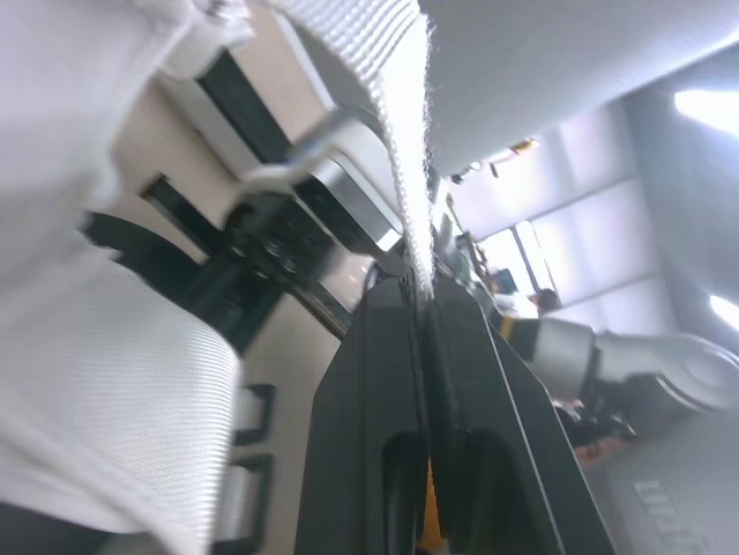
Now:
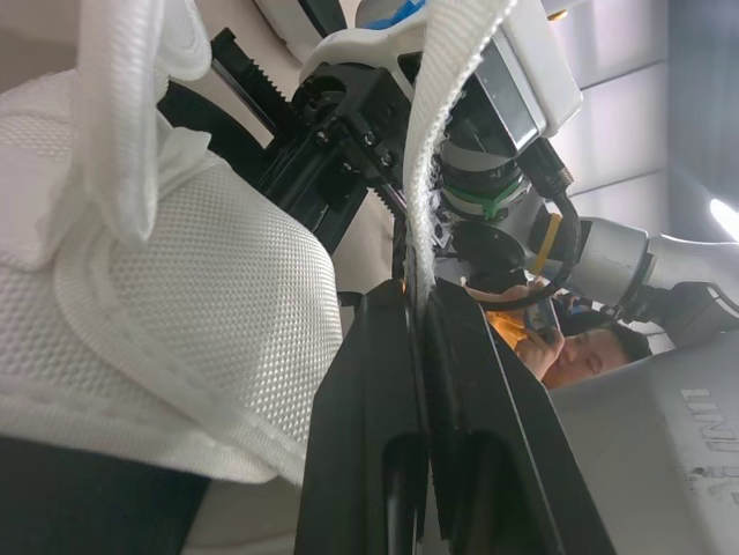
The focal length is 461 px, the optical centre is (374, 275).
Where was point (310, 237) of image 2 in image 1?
[212, 341]
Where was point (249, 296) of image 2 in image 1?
[133, 386]
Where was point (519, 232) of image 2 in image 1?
hidden
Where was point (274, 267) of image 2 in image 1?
[165, 364]
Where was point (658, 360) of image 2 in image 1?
[618, 454]
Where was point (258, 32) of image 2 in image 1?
[222, 181]
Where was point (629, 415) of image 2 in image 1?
hidden
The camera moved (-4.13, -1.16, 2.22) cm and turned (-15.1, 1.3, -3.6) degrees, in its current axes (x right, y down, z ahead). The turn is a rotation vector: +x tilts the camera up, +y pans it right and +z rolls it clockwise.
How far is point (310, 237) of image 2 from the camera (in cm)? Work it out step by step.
Same point in image 1: (212, 341)
Lens distortion: small
Corrected for the turn = (212, 341) rotated by (15.1, -1.3, 3.6) degrees = (200, 208)
Disparity in x = 200 - 310 = -110 px
Pixels from centre = 200 - 374 = -174 px
Depth = (focal length × move right - pixels from centre × move ahead) / disparity = (461 × (-4.13) - (-174) × 2.22) / (-110) = (-1903.93 - (-386.28)) / (-110) = -1517.65 / (-110) = 13.8 cm
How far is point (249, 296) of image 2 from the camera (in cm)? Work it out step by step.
Same point in image 1: (133, 386)
Lens distortion: small
Corrected for the turn = (133, 386) rotated by (15.1, -1.3, 3.6) degrees = (123, 248)
Disparity in x = 123 - 249 = -126 px
Pixels from centre = 123 - 374 = -251 px
Depth = (focal length × move right - pixels from centre × move ahead) / disparity = (461 × (-4.13) - (-251) × 2.22) / (-126) = (-1903.93 - (-557.22)) / (-126) = -1346.71 / (-126) = 10.7 cm
